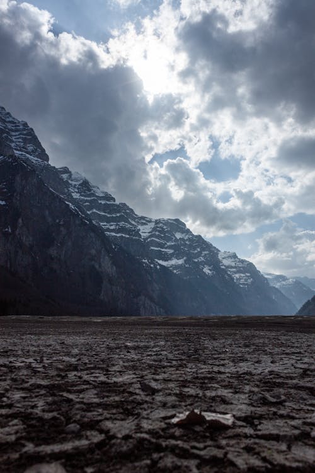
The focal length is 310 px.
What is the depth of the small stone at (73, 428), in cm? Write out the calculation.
Endpoints: (65, 428), (80, 428)
True size ≈ 16.7 cm
Size in the image = 80 - 65 = 15 px
Depth = focal length × true size / size in the image = 310 × 16.7 / 15 = 345.1 cm
